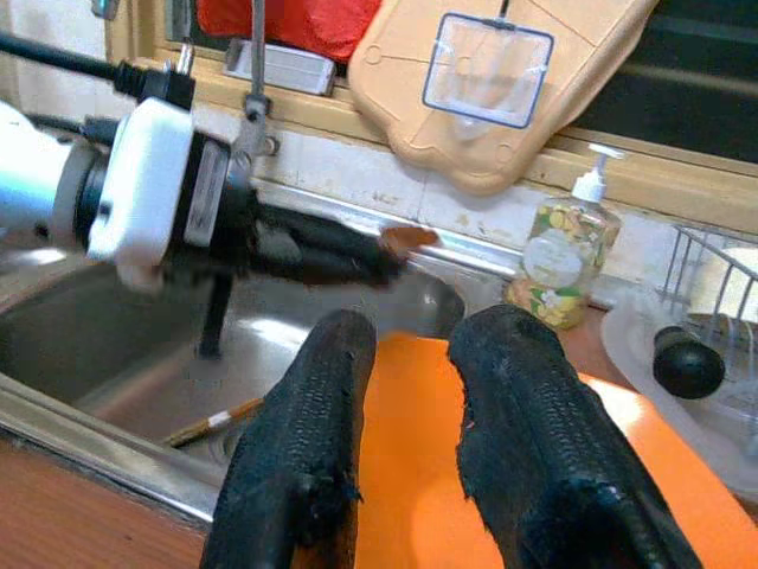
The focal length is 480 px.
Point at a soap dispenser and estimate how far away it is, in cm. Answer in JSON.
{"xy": [575, 231], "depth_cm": 46.2}
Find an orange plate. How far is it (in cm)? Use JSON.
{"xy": [417, 522], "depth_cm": 23.3}
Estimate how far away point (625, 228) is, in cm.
55.9
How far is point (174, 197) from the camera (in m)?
0.16
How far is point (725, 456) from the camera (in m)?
0.32
